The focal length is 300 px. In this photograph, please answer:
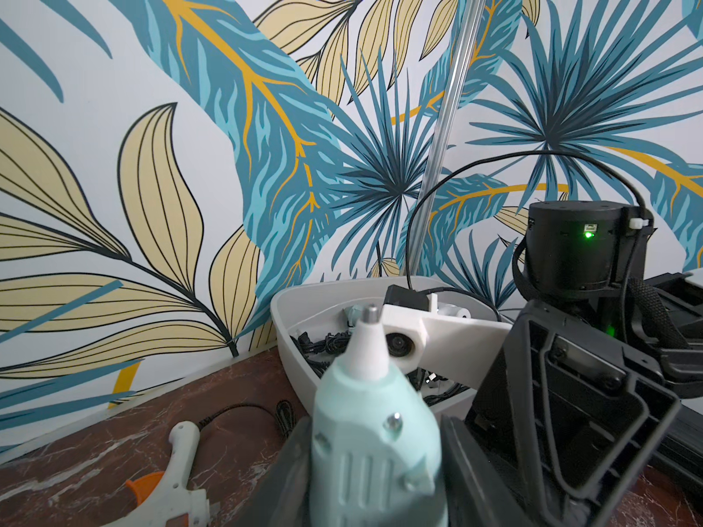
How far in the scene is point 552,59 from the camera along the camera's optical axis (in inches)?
23.75

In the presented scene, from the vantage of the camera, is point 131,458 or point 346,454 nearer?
point 346,454

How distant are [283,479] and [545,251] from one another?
202 millimetres

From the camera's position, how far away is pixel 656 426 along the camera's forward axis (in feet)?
0.338

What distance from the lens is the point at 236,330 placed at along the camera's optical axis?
0.520 metres

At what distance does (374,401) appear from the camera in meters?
0.070

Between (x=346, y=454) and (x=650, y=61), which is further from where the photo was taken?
(x=650, y=61)

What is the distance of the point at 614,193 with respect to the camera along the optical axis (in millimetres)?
561

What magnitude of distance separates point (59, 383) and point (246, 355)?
0.758 ft

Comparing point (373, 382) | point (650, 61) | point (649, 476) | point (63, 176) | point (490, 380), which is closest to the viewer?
point (373, 382)

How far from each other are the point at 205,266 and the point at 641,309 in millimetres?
480

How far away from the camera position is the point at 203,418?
1.240 ft

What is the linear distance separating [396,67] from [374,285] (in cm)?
43.2

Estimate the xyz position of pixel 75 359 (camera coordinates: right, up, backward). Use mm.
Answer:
(-310, -102, -366)

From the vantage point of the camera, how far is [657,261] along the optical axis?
0.530 m

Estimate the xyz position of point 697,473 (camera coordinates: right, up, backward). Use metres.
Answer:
(0.500, -0.284, -0.381)

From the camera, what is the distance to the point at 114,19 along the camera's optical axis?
299mm
